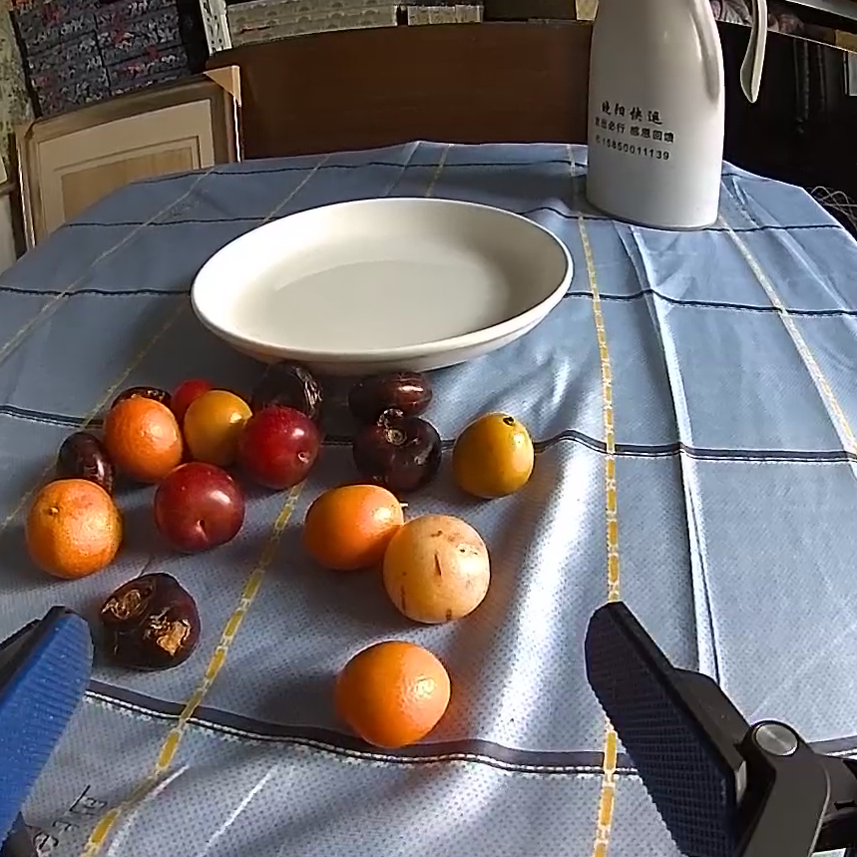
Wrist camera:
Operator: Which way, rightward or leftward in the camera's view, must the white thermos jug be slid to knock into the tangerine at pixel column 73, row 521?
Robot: Leftward.
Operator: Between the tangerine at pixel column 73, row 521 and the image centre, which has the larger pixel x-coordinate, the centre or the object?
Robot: The centre.
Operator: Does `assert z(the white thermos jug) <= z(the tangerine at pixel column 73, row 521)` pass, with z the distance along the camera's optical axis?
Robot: No.
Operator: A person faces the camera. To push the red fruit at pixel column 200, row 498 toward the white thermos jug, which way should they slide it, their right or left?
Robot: Left.
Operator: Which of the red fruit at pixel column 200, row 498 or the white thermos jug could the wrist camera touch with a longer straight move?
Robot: The white thermos jug.
